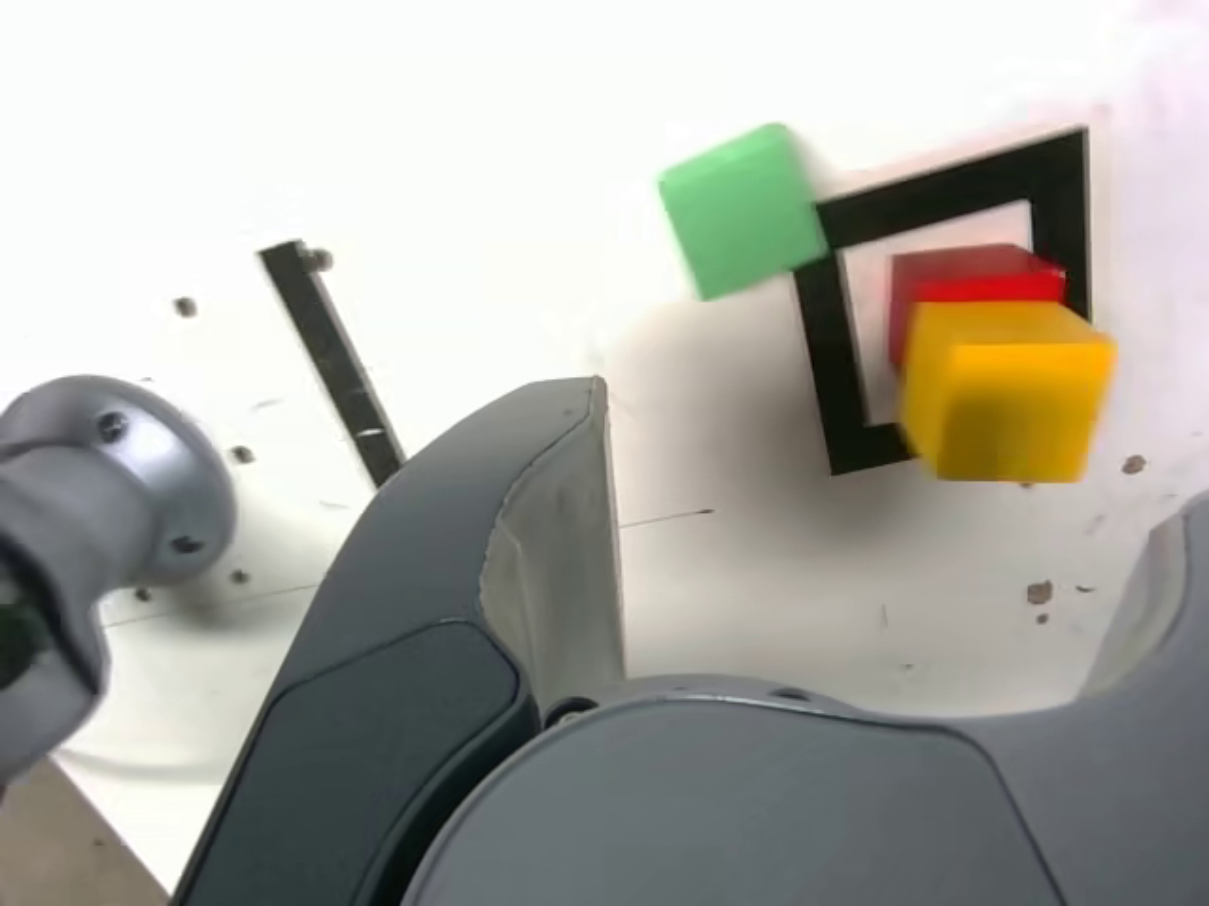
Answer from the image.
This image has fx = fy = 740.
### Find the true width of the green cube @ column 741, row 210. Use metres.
0.042

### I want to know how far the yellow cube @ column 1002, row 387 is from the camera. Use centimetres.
19.4

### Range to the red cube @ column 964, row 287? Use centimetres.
21.9

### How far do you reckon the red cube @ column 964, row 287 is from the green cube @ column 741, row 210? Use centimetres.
7.1

